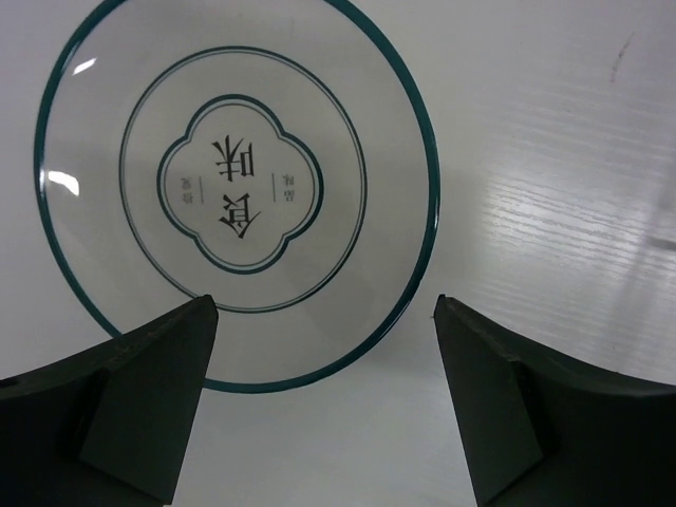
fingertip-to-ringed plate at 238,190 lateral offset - Left 4.0 cm.
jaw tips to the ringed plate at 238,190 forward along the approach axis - 6.2 cm.
